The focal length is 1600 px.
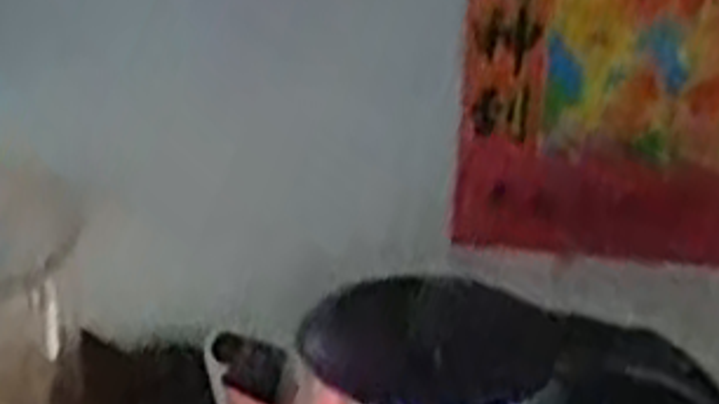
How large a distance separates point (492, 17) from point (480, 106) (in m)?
0.07

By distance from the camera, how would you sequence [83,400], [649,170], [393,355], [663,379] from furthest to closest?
[649,170] > [83,400] > [393,355] > [663,379]

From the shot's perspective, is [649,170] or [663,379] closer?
[663,379]

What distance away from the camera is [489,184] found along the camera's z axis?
100.6 centimetres

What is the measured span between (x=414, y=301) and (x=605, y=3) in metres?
0.24

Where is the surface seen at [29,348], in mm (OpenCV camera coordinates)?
(-191, 85, 912)

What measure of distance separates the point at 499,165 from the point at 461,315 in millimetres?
283

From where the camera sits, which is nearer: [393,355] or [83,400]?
[393,355]

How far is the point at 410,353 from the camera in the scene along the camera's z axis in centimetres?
75.5

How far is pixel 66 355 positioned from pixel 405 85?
0.24m

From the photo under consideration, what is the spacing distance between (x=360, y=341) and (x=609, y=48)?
0.24 m

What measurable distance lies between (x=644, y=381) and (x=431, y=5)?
28.7 centimetres

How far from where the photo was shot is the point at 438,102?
902 millimetres

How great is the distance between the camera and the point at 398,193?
0.93 meters

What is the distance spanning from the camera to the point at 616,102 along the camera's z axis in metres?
0.92

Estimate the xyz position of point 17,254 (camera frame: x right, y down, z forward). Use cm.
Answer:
(-19.7, 3.0, 91.1)

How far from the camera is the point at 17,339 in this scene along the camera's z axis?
913mm

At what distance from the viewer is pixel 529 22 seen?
0.87 m

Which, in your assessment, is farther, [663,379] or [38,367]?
[38,367]

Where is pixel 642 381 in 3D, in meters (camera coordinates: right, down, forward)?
(0.116, 0.074, 0.674)

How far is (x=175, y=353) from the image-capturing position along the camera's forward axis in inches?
36.44

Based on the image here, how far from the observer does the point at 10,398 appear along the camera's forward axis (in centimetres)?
92.5

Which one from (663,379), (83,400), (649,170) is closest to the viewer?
(663,379)
